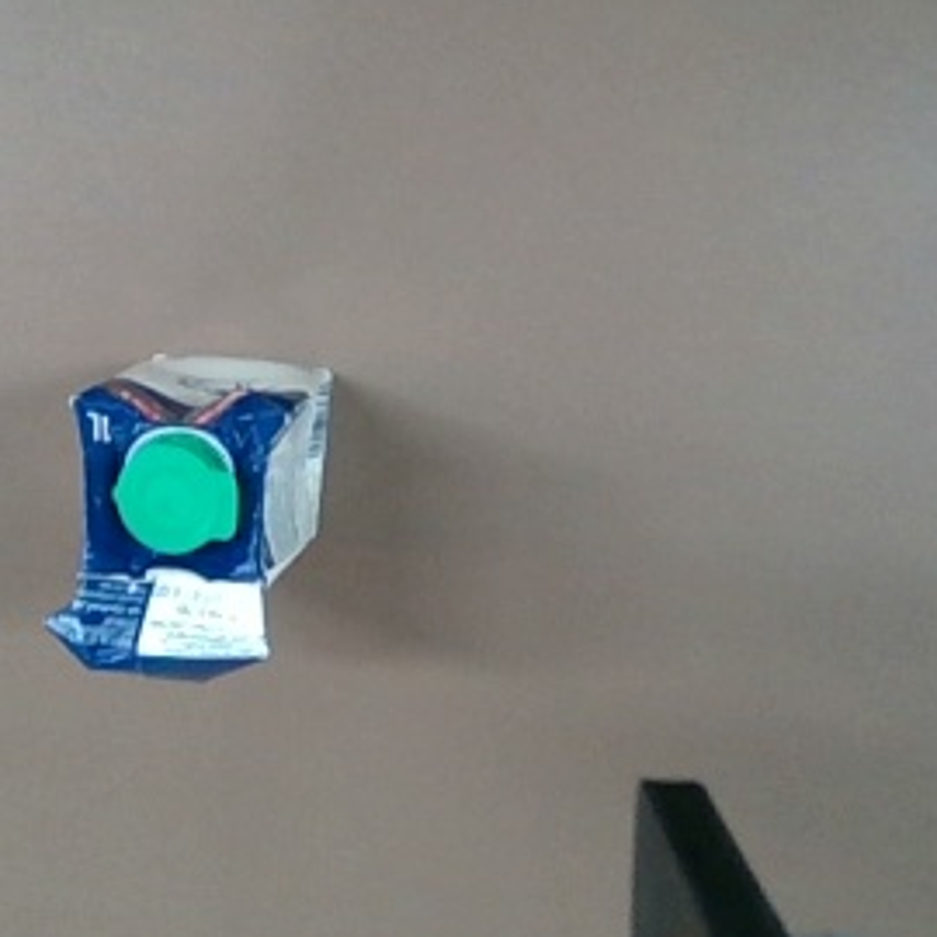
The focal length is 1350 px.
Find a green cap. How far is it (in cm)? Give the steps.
Location: (175, 491)
Endpoints: (176, 428), (176, 553)
Size in the image = 553 - 428 = 125 px
Physical size ≈ 3.5 cm
Depth = focal length · physical size / size in the image = 1350 · 3.5 / 125 = 37.8 cm
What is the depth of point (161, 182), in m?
0.563
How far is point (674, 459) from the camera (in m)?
0.558
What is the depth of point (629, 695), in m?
0.563
